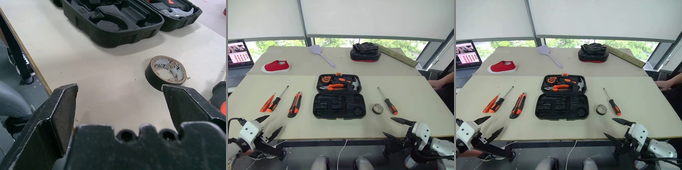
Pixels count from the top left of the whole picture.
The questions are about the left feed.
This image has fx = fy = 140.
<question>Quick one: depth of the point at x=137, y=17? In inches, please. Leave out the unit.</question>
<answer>9.7</answer>
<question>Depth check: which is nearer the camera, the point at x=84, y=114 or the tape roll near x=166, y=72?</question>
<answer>point at x=84, y=114</answer>
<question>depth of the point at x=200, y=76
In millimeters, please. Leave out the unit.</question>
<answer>199</answer>
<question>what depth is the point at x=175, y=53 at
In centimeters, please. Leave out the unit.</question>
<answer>22.4</answer>
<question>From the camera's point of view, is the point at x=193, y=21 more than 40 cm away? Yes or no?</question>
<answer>no</answer>
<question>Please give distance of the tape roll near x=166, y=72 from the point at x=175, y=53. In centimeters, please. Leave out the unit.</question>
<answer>6.3</answer>
